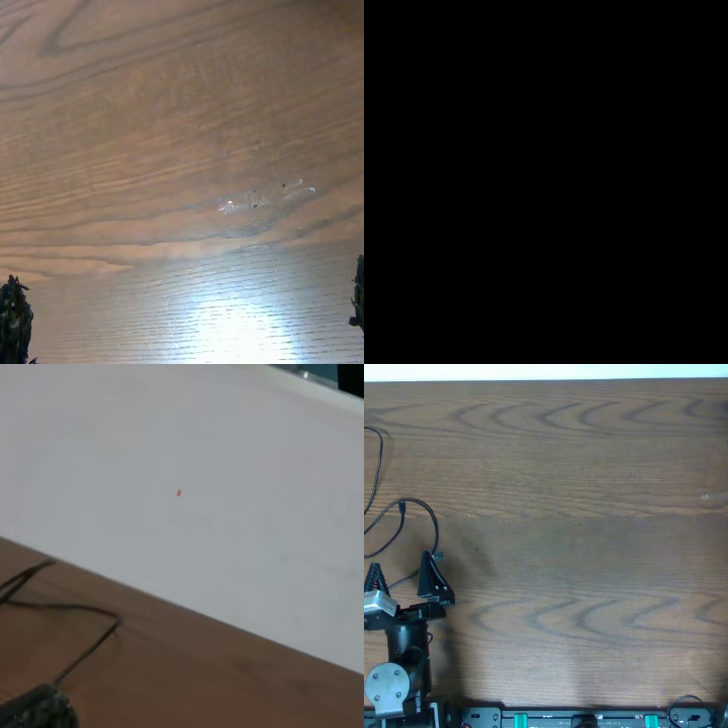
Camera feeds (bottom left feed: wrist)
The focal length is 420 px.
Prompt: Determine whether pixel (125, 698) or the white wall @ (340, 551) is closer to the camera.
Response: Closer: pixel (125, 698)

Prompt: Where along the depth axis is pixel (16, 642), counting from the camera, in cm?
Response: I'd estimate 47.7cm.

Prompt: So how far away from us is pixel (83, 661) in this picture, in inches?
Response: I'd estimate 18.7in.

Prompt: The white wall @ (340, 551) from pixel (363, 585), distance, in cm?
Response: About 6.1cm, straight-line.

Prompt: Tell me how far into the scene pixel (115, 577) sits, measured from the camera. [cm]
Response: That's 68.6cm.

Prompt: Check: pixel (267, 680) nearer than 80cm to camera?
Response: yes

